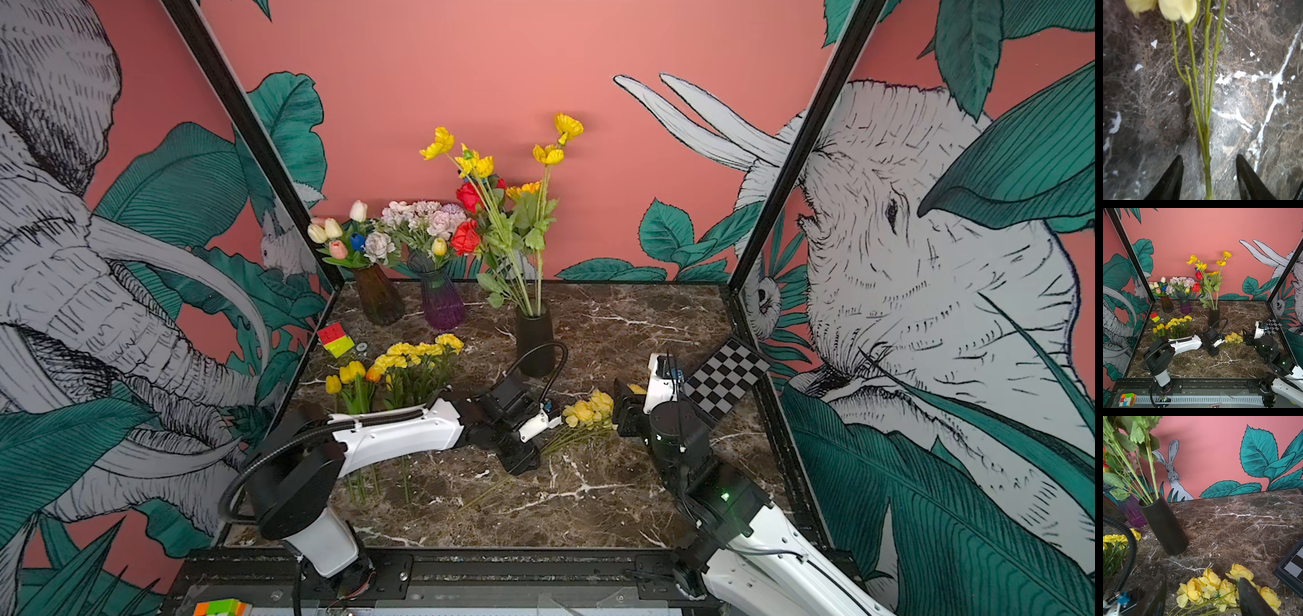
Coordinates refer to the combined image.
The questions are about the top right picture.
Q1. So how far away from us is the green stems located at (1206, 104) in this picture?
A. 0.127 metres
B. 0.046 metres
C. 0.077 metres
A1. A

Q2. Need depth of point (1233, 119) from the camera.
A. 0.285 metres
B. 0.137 metres
A2. B

Q3. For this image, determine the depth of point (1115, 164).
A. 0.061 metres
B. 0.122 metres
A3. B

Q4. Say how far point (1161, 33) is from point (1104, 190).
A. 0.163 metres
B. 0.254 metres
A4. A

Q5. Along the viewing direction, how far away is point (1150, 139)?
A. 0.125 metres
B. 0.072 metres
A5. A

Q6. What distance separates point (1161, 33) from the camera?
A. 0.066 metres
B. 0.119 metres
A6. B

